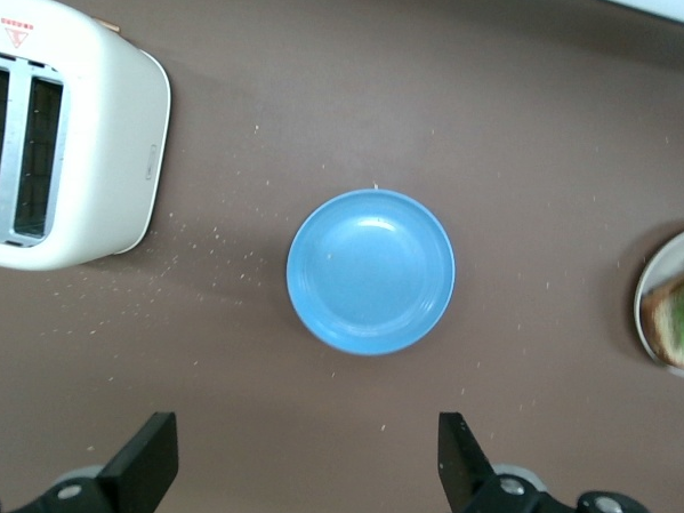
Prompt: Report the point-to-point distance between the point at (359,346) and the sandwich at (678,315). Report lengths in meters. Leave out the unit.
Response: 0.383

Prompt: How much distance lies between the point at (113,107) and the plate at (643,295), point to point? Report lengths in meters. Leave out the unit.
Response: 0.626

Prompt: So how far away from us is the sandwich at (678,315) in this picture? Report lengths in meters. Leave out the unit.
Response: 0.528

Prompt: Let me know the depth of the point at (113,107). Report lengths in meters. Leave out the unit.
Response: 0.369

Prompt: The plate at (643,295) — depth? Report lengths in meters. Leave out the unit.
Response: 0.555

